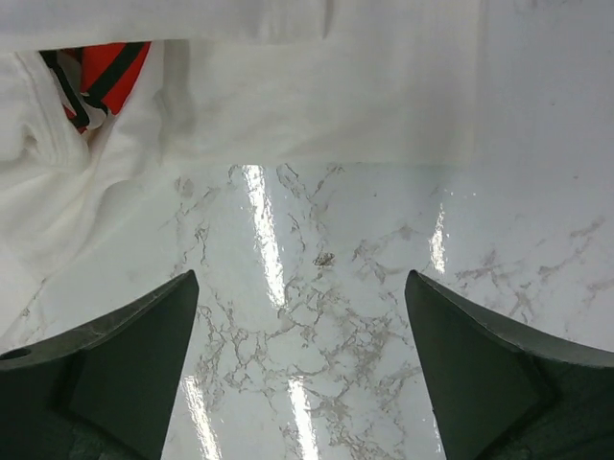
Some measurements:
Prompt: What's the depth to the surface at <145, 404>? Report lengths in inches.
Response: approximately 4.0 inches

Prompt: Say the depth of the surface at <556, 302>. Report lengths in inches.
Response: approximately 8.1 inches

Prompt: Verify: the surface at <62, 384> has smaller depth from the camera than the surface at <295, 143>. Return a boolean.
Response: true

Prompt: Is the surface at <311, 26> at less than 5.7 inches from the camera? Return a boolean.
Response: false

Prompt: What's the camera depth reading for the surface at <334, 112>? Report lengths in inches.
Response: approximately 7.8 inches

